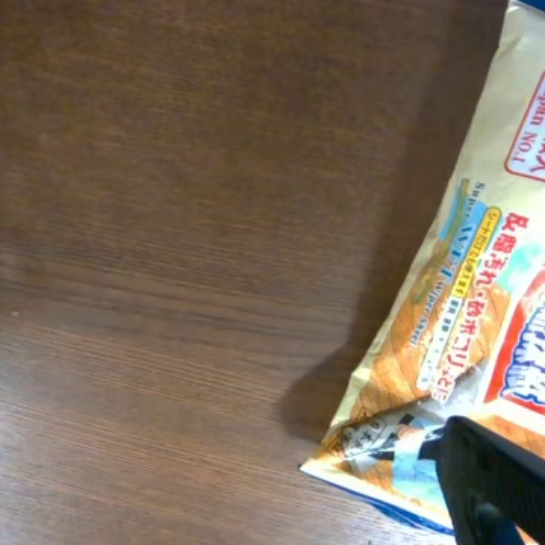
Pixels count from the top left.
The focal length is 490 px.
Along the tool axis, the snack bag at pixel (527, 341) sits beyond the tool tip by 9 cm.
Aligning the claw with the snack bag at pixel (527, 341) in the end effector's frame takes 13 cm right and 4 cm down.
